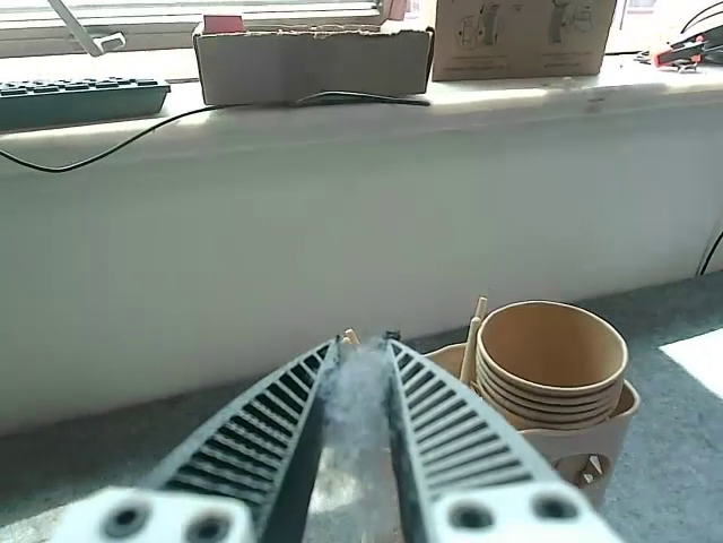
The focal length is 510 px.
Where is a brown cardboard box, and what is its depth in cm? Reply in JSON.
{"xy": [311, 58], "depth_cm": 39.5}
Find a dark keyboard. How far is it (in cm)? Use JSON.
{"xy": [80, 95], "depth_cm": 36.9}
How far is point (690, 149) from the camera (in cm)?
58.8
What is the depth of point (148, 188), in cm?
42.3
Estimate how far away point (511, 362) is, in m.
0.309
